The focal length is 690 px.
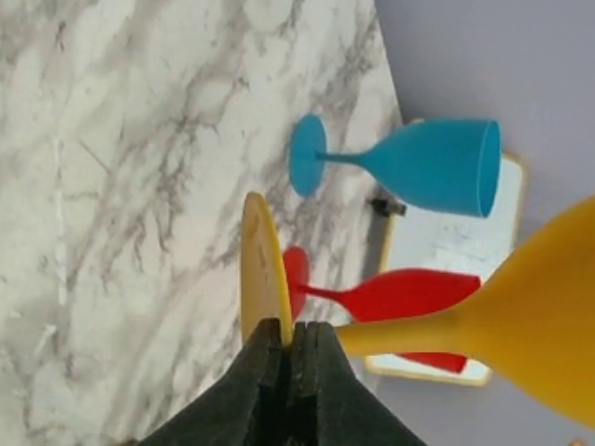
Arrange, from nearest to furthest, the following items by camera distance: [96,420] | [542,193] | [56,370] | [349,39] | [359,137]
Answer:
[56,370], [96,420], [349,39], [359,137], [542,193]

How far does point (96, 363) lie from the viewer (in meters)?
0.40

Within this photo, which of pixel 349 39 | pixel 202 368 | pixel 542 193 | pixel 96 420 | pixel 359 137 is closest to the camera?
pixel 96 420

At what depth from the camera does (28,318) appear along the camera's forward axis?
0.35 m

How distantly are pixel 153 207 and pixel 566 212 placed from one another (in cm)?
30.1

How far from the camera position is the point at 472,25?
0.75m

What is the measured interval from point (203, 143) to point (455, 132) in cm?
19.8

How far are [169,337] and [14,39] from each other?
0.22 metres

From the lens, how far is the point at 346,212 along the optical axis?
0.72 metres

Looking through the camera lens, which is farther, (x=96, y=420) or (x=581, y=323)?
(x=96, y=420)

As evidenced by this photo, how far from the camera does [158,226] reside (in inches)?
17.39

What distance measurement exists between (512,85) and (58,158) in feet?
1.96

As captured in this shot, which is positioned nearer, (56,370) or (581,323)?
(581,323)

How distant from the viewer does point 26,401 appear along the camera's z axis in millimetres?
358

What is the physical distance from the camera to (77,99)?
0.37 m

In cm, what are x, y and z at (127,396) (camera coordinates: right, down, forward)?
(-10.7, 11.0, 43.3)

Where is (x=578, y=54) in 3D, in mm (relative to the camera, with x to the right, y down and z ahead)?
(304, -182, 731)

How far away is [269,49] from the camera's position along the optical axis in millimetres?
540

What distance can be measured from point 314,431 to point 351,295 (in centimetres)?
50.0

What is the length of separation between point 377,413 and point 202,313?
16.41 inches

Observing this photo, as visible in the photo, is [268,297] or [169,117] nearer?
[268,297]

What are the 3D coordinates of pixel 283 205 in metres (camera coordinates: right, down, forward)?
(-0.012, -0.015, 0.591)

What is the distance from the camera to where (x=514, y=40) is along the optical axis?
747mm
